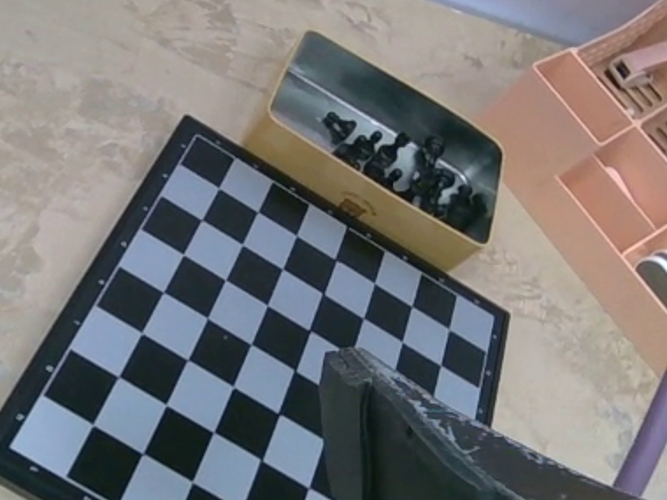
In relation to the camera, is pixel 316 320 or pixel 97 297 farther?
pixel 316 320

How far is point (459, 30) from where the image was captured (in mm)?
784

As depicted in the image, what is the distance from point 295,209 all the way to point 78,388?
20.8 centimetres

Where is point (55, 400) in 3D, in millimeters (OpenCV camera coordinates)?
(-148, 81, 385)

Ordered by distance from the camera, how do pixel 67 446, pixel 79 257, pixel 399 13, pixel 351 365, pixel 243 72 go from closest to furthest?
pixel 351 365 < pixel 67 446 < pixel 79 257 < pixel 243 72 < pixel 399 13

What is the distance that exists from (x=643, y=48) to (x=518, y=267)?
0.364 m

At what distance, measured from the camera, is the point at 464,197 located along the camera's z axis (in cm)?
63.5

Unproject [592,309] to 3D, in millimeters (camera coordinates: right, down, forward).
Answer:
(208, 49, 672)

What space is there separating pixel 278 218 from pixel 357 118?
148 mm

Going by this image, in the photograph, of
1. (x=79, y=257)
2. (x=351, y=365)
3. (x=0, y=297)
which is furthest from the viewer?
(x=79, y=257)

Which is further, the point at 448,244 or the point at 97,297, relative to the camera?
the point at 448,244

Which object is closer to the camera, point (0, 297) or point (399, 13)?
point (0, 297)

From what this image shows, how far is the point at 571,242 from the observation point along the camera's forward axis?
67.6cm

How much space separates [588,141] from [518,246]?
99 millimetres

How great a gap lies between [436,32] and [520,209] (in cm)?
20.0

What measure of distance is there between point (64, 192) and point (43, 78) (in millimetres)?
94

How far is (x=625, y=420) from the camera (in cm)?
62.8

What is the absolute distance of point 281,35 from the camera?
64.5cm

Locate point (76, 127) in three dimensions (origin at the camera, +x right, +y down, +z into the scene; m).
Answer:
(-0.176, -0.084, 0.494)

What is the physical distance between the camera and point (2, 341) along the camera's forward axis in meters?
0.401

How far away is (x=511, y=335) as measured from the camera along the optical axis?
1.998 ft

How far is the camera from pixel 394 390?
0.120 metres

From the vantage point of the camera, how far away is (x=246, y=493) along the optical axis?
420 millimetres
